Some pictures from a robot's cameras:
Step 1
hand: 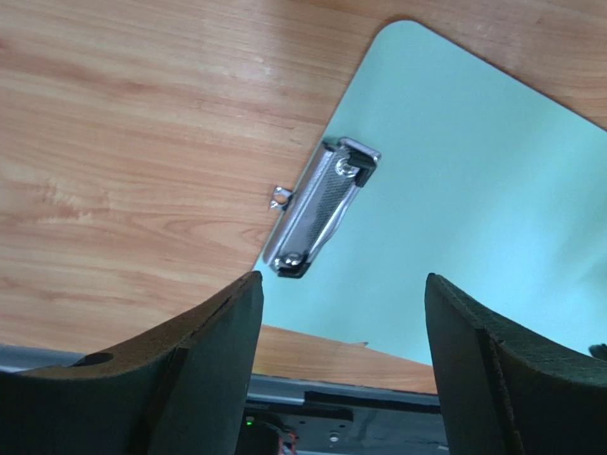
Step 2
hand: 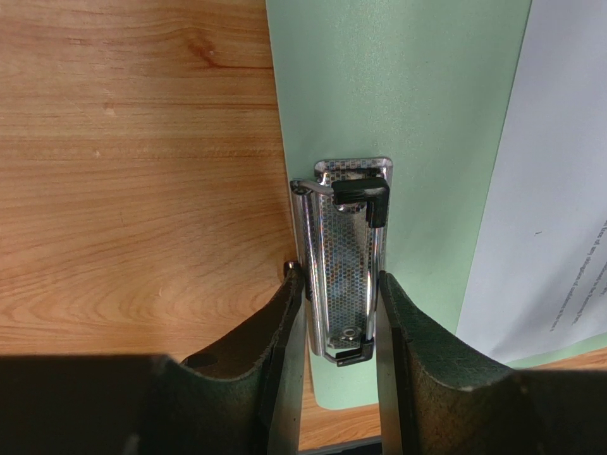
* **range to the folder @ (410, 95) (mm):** 112
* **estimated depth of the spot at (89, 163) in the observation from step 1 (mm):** 222
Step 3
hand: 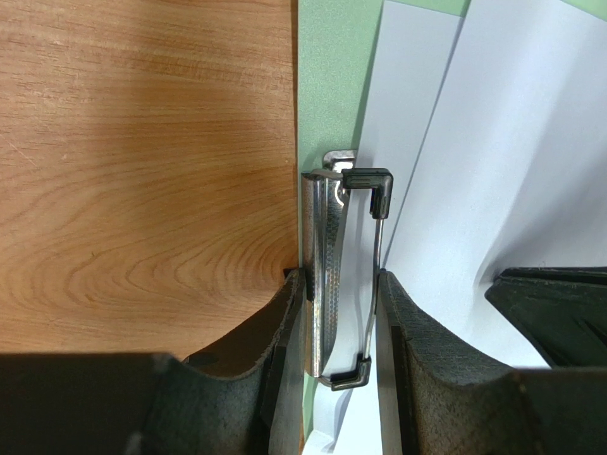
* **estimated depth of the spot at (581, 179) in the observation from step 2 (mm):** 146
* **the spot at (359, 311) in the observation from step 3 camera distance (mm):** 162
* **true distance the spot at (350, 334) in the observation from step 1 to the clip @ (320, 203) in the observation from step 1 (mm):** 132
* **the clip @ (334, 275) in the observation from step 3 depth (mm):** 147
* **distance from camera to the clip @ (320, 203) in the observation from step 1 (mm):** 224
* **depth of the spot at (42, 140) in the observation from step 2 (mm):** 105
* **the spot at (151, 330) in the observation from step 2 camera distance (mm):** 161
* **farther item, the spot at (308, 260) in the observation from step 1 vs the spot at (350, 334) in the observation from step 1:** spot at (350, 334) in the observation from step 1
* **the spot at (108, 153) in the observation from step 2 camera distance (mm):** 110
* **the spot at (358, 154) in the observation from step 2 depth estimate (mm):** 121
